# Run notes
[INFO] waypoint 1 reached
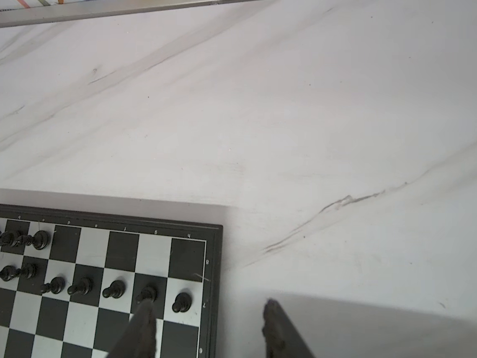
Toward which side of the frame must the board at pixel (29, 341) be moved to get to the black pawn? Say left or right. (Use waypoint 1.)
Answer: right
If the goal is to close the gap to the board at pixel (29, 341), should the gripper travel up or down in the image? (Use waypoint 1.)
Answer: down
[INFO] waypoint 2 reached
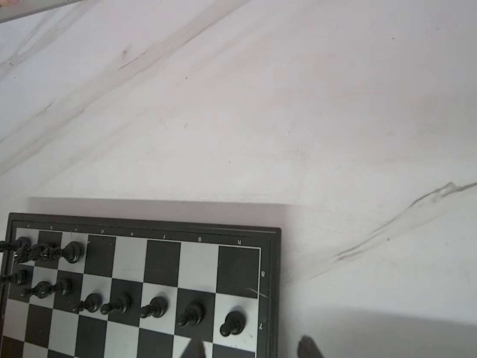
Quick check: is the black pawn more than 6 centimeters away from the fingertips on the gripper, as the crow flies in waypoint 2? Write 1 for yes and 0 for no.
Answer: 1
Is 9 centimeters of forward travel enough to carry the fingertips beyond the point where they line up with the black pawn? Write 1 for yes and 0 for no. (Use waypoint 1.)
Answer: 0
